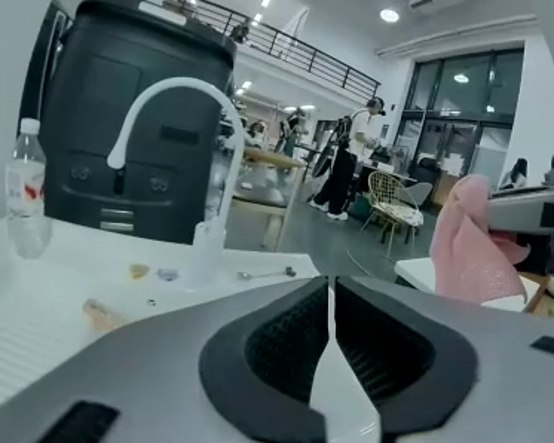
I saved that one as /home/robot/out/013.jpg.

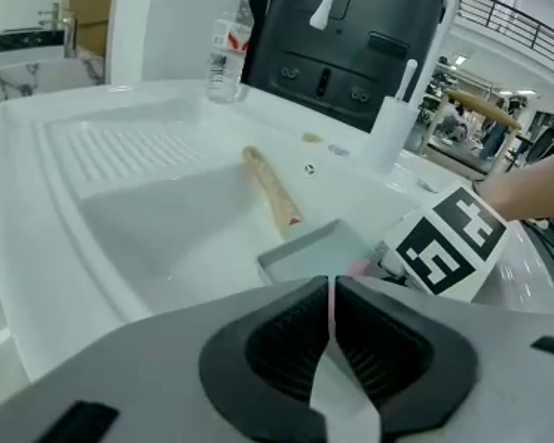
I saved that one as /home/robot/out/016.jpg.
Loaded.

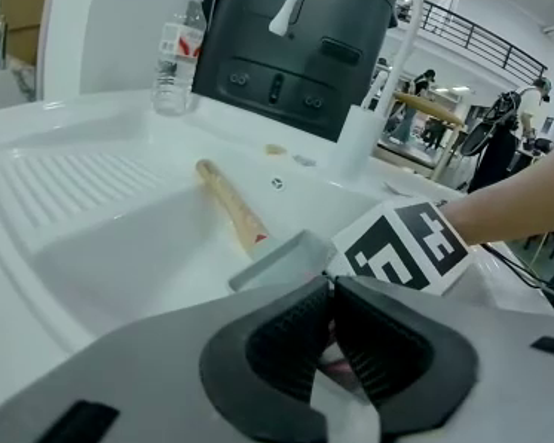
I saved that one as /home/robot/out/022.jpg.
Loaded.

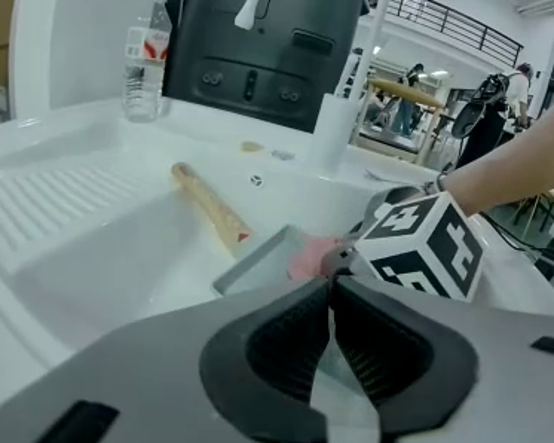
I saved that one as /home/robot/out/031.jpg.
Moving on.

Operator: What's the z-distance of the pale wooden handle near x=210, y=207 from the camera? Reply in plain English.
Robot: The pale wooden handle near x=210, y=207 lies at roughly 0.32 m from the camera.
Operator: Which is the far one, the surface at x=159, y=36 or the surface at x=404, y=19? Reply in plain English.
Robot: As for the surface at x=159, y=36 and the surface at x=404, y=19, the farther away is the surface at x=404, y=19.
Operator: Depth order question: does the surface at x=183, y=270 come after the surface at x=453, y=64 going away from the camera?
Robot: Nope.
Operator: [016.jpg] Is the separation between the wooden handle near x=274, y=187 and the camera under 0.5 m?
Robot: Yep.
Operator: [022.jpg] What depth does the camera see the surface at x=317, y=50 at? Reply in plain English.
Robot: The surface at x=317, y=50 sits 0.50 m from the camera.
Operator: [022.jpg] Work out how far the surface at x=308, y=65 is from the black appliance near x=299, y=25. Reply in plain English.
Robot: Measured point to point, the surface at x=308, y=65 and the black appliance near x=299, y=25 are 0.12 m apart.
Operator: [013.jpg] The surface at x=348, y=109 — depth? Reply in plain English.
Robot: The camera is separated from the surface at x=348, y=109 by 5.76 m.
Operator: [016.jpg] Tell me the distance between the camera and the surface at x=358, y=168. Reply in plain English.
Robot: The photo places the surface at x=358, y=168 at a depth of 0.32 m.
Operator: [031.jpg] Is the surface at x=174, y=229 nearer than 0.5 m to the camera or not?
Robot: Yep.
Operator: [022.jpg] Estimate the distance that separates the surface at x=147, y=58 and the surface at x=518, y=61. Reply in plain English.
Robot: Measured in 3D, the distance from the surface at x=147, y=58 to the surface at x=518, y=61 is 7.09 m.
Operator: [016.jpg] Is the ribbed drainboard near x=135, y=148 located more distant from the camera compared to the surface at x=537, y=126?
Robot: Nope.
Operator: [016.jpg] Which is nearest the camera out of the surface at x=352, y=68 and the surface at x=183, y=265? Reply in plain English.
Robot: Of the surface at x=352, y=68 and the surface at x=183, y=265, the camera is closer to the surface at x=183, y=265.
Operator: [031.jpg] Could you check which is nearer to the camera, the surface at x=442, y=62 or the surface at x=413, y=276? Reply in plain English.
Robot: Between the surface at x=442, y=62 and the surface at x=413, y=276, the one more in the foreground is the surface at x=413, y=276.
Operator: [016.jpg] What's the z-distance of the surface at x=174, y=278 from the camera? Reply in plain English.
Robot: Seen from the camera, the surface at x=174, y=278 lies at a depth of 0.29 m.
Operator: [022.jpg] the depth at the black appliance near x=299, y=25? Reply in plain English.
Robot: From where the picture was taken, the black appliance near x=299, y=25 is about 0.47 m away.
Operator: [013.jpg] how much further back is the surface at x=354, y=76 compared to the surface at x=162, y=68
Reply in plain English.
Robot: The distance from the camera to the surface at x=354, y=76 minus the distance to the surface at x=162, y=68 comes out to 4.79 m.
